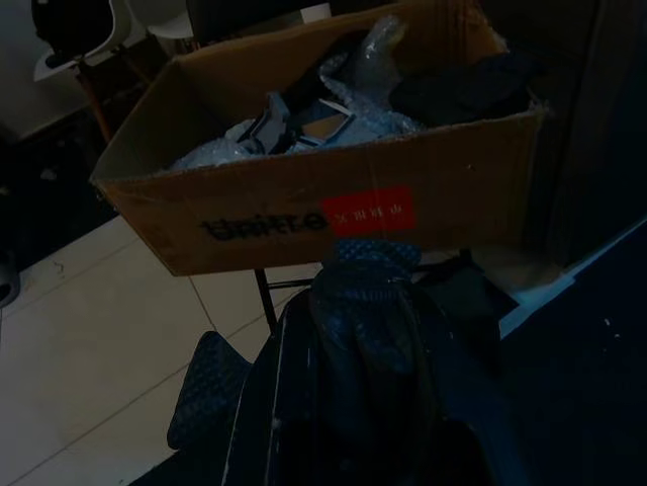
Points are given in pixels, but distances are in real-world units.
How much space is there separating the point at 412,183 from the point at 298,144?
0.502 feet

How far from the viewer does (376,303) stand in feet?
0.269

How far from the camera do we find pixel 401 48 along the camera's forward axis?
619 millimetres

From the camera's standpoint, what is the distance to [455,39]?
60.0 cm

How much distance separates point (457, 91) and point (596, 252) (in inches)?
27.62

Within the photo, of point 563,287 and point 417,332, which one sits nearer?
point 417,332

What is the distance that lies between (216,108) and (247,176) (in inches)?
13.85

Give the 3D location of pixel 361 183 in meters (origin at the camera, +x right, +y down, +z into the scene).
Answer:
(0.036, -0.056, 0.421)

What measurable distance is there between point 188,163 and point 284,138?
13.0 centimetres

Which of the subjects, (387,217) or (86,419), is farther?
(86,419)

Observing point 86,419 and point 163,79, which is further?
point 86,419

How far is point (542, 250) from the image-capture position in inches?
35.60

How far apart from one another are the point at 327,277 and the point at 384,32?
20.28 inches

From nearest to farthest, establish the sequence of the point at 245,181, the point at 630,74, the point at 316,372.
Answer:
the point at 316,372 < the point at 245,181 < the point at 630,74

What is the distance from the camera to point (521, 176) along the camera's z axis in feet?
1.344

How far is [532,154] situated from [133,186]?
405mm

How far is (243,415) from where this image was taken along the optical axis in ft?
0.227

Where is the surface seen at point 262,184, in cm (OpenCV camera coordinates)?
(-6.5, -5.6, 43.1)

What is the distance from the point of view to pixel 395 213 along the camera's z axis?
0.452m

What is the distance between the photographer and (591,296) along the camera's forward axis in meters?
0.857

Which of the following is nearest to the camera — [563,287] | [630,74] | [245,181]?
[245,181]

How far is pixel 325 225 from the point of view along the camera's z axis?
1.557 feet

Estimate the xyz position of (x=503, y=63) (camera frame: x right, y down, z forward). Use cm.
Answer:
(16.9, -16.7, 39.6)
